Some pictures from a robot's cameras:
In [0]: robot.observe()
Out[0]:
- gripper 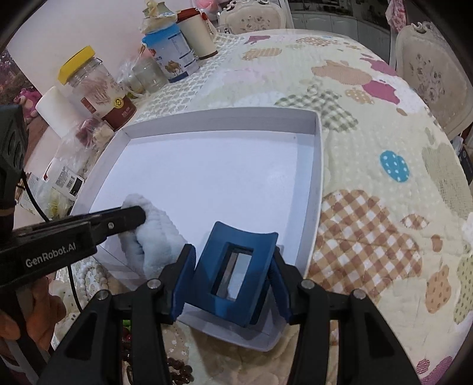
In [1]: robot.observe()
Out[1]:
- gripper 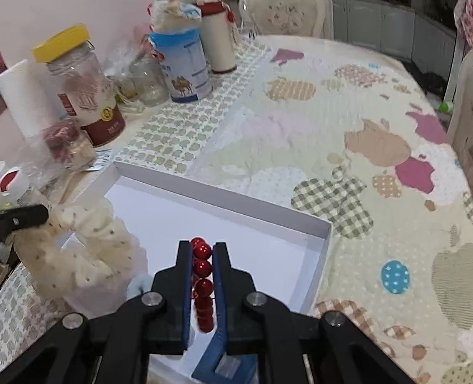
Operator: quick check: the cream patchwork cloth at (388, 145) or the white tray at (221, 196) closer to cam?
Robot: white tray
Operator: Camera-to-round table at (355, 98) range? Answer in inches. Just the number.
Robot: 18.8
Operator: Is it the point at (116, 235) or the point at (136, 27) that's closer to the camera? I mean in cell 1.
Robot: point at (116, 235)
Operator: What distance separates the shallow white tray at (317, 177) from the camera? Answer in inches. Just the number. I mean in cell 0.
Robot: 5.0
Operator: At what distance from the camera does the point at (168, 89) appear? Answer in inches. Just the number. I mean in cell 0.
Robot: 15.3
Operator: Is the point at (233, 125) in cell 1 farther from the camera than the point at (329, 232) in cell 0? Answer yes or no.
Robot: yes
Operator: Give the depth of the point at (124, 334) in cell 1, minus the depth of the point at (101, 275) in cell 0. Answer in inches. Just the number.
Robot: -4.9
